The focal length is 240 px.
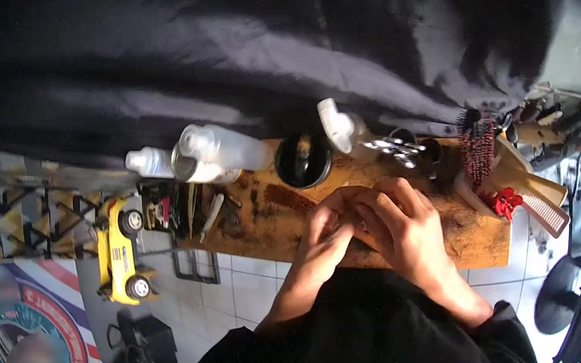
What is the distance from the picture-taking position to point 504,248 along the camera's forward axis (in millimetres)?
269

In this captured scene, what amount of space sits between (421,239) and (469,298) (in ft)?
0.469

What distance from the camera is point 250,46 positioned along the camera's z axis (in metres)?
0.180

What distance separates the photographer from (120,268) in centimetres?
110.3

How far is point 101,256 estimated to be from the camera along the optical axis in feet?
3.669

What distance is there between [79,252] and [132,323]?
107.3 cm

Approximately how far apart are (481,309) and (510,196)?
0.160m

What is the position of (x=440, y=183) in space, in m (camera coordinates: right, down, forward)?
(0.242, 0.000, 0.332)

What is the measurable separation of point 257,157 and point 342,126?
261 mm

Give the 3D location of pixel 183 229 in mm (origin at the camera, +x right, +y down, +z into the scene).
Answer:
(-285, 125, 584)

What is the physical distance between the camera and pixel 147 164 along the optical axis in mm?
451

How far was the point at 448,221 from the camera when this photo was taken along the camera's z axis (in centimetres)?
32.1

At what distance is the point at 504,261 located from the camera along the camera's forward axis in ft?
0.875

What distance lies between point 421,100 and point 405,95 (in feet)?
0.086

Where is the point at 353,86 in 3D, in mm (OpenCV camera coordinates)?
(65, -99, 229)

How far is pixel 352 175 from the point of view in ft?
1.328

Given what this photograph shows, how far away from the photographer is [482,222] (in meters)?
0.294
